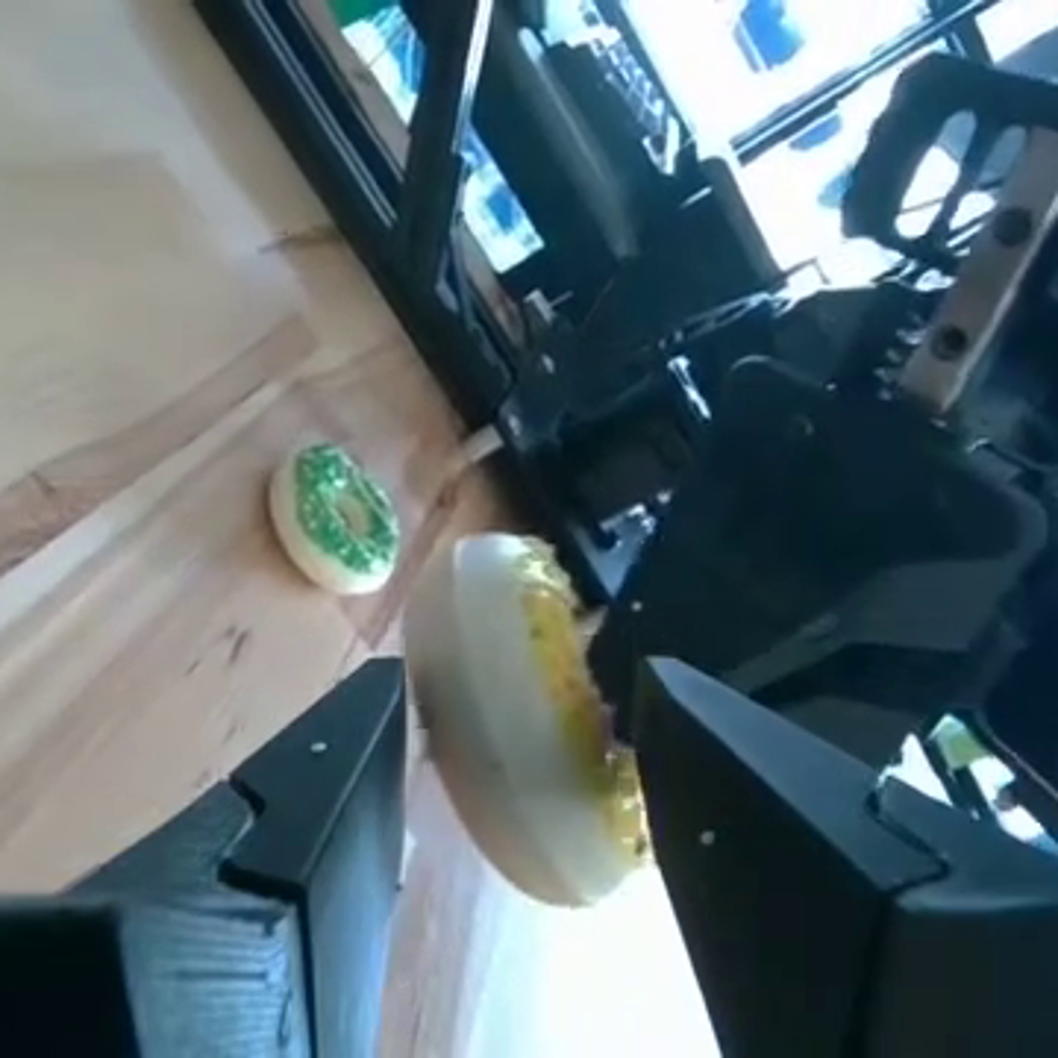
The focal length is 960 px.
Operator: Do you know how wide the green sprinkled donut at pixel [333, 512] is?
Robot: About 4.9 centimetres, judging by the image.
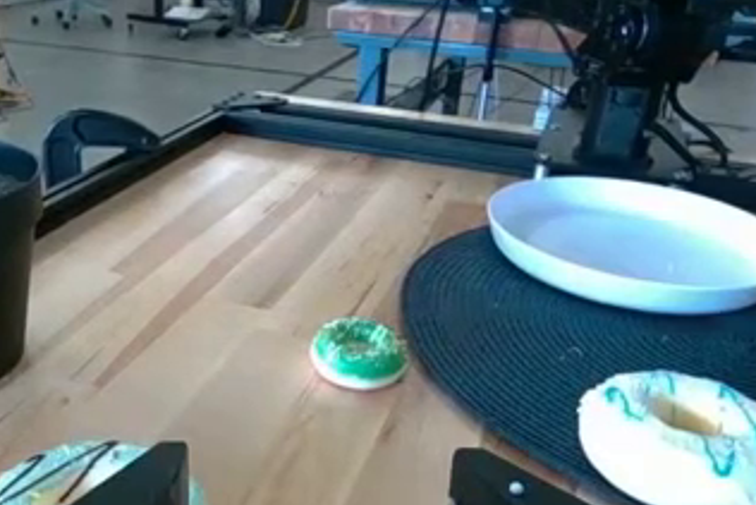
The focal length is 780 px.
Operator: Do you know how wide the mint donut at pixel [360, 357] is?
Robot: About 4.8 centimetres, judging by the image.
